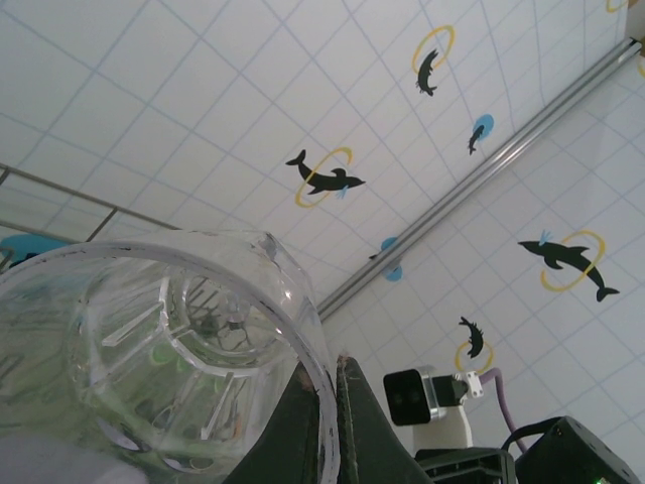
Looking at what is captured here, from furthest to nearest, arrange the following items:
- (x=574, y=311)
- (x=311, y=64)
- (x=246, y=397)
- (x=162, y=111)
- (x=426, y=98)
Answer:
(x=574, y=311), (x=426, y=98), (x=311, y=64), (x=162, y=111), (x=246, y=397)

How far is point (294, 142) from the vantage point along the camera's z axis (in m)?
0.580

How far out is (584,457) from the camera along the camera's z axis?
0.879ft

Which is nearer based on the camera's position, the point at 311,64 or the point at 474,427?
the point at 311,64

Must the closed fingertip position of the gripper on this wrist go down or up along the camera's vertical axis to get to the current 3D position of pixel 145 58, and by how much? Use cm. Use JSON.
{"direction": "up", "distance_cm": 22.2}

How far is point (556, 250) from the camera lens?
2.551 ft

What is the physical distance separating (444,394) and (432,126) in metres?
0.532

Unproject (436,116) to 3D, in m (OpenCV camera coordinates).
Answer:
(0.203, -0.224, 0.692)

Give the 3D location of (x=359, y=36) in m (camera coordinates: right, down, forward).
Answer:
(0.049, -0.265, 0.504)

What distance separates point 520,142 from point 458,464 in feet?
2.609

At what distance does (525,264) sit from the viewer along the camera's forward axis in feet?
2.630

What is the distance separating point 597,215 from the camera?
0.757m

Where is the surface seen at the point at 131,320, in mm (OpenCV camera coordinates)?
(-70, 28, 146)

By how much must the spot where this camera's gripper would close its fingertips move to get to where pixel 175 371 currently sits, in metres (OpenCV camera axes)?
(-0.057, 0.016, 0.055)

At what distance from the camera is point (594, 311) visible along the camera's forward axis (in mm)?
721

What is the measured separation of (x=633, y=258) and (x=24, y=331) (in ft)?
2.903

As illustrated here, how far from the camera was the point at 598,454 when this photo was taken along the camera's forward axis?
0.879 feet

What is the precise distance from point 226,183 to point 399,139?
31.3 cm

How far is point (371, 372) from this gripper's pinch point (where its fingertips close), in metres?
0.864

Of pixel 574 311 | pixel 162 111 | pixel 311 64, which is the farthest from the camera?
pixel 574 311

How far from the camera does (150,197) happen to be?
52.6cm

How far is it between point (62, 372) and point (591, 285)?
0.847 metres

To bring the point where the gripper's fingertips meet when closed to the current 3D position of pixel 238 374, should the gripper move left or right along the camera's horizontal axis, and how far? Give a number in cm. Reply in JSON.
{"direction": "left", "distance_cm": 3.5}

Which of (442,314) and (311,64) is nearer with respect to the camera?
(311,64)

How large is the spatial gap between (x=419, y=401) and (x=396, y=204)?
579mm

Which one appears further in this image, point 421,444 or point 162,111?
point 162,111

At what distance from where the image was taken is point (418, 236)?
0.918 m
